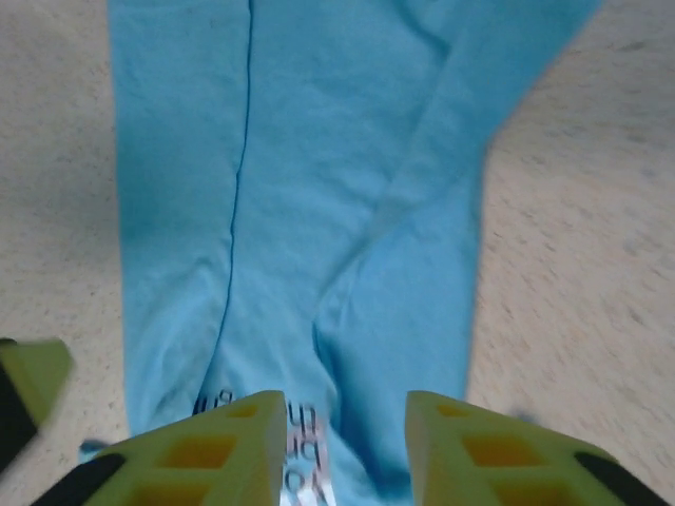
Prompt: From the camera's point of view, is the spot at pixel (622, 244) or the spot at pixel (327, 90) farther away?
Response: spot at pixel (327, 90)

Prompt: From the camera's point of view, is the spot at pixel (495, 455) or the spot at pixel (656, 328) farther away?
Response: spot at pixel (656, 328)

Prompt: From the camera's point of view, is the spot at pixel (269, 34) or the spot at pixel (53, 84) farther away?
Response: spot at pixel (53, 84)

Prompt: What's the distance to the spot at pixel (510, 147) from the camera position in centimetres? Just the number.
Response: 21.1

